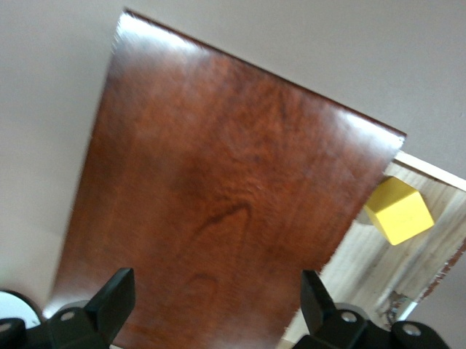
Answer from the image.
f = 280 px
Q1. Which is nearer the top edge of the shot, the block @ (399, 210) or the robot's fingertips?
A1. The block @ (399, 210)

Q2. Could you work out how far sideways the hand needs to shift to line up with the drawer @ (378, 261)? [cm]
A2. 20.0 centimeters right

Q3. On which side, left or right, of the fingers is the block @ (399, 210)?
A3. Right

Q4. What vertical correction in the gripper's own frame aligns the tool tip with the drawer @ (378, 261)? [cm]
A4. 6.7 centimeters down

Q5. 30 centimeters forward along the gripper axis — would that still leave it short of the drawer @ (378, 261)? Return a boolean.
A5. False

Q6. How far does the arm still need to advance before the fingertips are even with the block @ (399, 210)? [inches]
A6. About 5.4 inches

